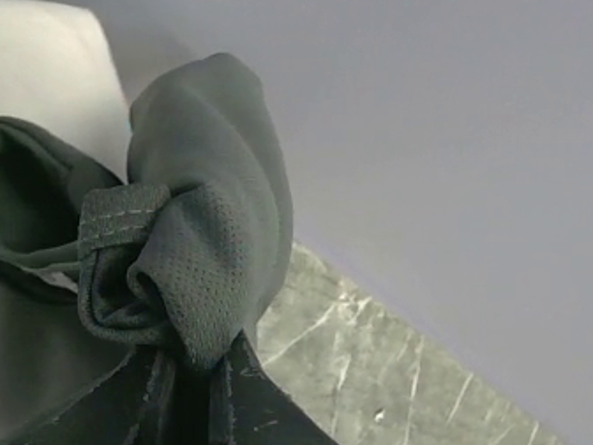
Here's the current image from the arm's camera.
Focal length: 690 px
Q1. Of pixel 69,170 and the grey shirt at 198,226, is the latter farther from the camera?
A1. no

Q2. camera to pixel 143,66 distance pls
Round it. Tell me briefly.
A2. Along the camera's viewing axis, pixel 143,66 is 42 cm out.

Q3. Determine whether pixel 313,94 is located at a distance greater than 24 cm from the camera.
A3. yes

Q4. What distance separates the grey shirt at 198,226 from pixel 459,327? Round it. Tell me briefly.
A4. Taking depth into account, the grey shirt at 198,226 and pixel 459,327 are 53 cm apart.

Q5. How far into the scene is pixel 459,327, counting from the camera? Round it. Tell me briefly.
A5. In camera coordinates, pixel 459,327 has a depth of 63 cm.

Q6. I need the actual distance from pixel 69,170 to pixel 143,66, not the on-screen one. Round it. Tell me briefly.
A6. The real-world distance between pixel 69,170 and pixel 143,66 is approximately 15 cm.

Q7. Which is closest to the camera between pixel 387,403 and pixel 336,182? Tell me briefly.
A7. Looking at pixel 387,403 and pixel 336,182, the camera sits closer to pixel 336,182.

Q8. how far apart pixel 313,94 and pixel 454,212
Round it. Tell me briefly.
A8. The direct distance between pixel 313,94 and pixel 454,212 works out to 13 cm.

